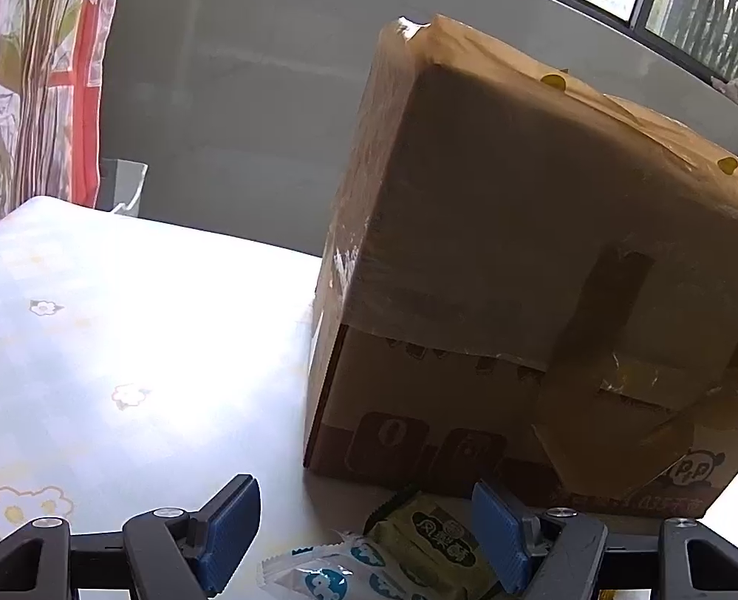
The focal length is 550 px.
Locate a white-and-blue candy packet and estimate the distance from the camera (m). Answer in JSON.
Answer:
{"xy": [367, 593], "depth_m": 0.186}

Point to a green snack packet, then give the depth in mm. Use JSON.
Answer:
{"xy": [434, 549], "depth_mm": 239}

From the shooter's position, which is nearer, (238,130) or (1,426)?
(1,426)

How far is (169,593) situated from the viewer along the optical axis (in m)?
0.07

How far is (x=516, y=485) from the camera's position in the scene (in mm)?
290

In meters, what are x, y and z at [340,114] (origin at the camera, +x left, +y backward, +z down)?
(0.075, -1.462, -0.512)

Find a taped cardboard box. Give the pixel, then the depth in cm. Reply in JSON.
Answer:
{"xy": [559, 272], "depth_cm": 22.6}

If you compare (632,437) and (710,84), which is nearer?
(632,437)

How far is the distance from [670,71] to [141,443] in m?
1.91

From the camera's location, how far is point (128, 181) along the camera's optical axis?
1049 mm

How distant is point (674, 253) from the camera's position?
221 mm

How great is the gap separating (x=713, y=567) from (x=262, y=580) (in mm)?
197

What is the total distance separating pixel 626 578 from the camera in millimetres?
84

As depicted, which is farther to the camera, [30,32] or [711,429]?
[30,32]

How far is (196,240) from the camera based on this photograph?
19.60 inches

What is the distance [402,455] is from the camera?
276 millimetres

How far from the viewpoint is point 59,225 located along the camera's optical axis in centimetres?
46.1

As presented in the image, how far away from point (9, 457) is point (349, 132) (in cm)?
138.3

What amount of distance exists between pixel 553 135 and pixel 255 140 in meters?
1.37

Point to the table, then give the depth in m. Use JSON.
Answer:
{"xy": [5, 375], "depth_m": 0.275}

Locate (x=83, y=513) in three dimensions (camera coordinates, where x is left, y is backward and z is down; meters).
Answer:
(0.134, -0.219, 0.096)
